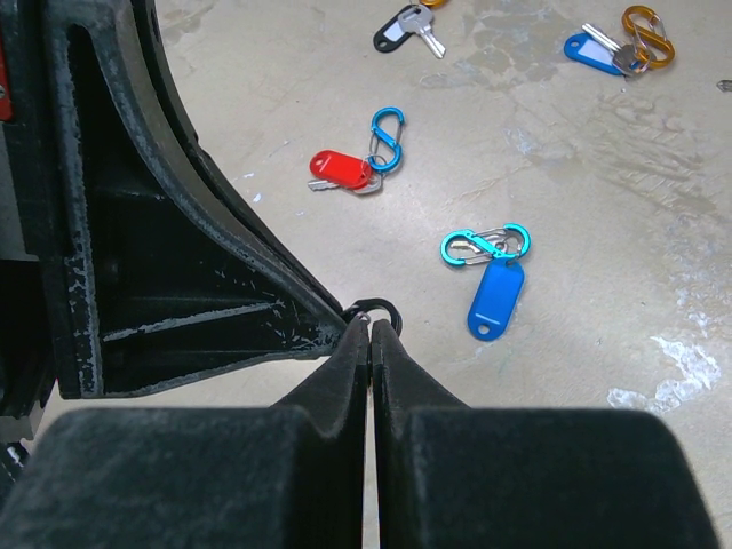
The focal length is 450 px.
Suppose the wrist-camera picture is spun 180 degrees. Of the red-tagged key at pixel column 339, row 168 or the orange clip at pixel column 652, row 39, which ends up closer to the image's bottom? the orange clip
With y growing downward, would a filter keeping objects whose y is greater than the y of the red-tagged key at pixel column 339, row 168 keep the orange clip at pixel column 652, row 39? no
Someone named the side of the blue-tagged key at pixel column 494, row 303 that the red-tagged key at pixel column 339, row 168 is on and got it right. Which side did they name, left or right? left
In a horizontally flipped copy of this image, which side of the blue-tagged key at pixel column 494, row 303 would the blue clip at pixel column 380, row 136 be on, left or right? right
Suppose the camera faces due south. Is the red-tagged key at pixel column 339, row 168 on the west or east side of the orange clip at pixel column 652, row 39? east
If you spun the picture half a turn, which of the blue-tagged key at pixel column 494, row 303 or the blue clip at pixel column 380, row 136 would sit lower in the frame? the blue clip
